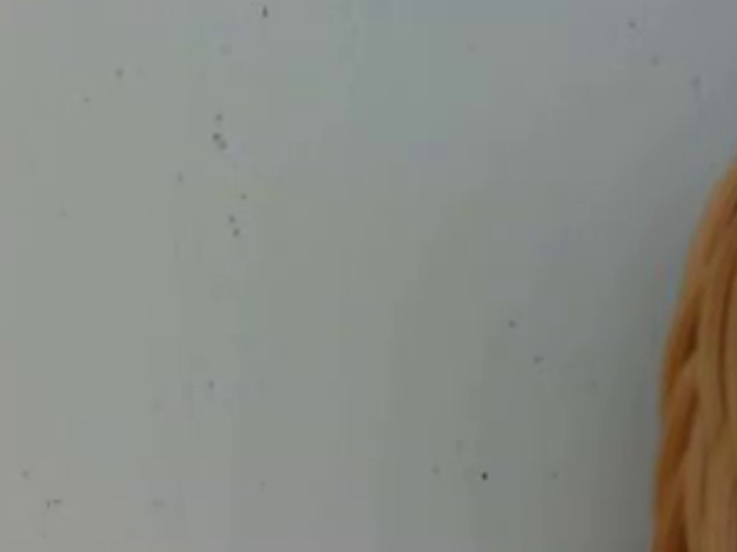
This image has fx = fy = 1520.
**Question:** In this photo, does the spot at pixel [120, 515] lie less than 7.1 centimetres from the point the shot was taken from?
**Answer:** no

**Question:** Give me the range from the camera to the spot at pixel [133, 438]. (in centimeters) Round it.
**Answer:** That's 17 centimetres.

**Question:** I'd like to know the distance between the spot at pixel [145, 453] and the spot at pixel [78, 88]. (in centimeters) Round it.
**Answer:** Straight line: 4 centimetres.

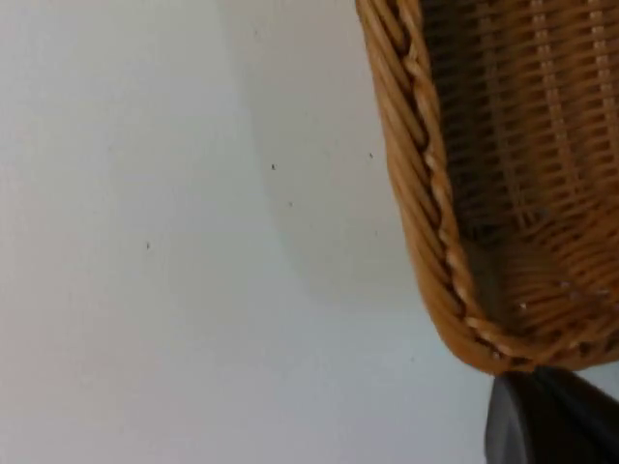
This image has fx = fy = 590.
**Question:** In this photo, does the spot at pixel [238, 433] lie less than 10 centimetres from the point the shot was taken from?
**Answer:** no

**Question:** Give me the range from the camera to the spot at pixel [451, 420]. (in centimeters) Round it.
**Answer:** That's 24 centimetres.

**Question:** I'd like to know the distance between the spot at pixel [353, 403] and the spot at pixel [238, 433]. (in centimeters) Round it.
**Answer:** Straight line: 5 centimetres.

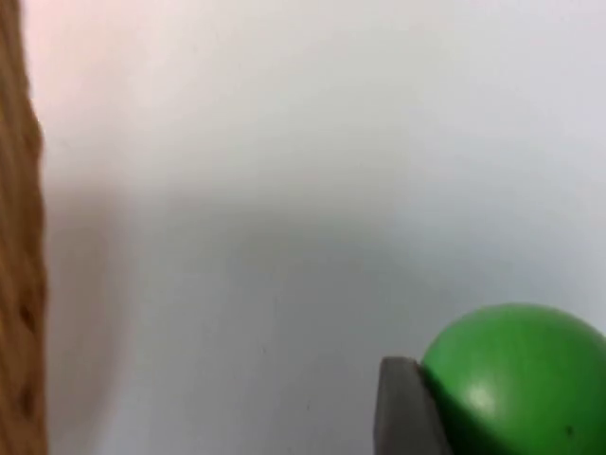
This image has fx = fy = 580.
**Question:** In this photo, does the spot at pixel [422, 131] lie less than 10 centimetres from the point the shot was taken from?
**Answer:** no

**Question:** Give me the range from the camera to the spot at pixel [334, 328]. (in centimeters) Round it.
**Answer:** That's 22 centimetres.

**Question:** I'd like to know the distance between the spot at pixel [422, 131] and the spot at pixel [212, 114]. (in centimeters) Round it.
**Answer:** Straight line: 8 centimetres.

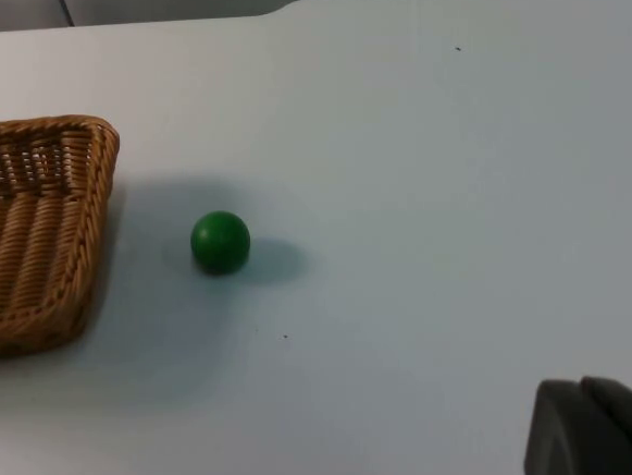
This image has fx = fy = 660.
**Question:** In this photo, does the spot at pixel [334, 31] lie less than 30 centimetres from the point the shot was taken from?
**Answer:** no

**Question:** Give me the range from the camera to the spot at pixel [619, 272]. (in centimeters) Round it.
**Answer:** That's 47 centimetres.

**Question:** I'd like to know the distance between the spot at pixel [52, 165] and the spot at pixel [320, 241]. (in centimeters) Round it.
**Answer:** Straight line: 22 centimetres.

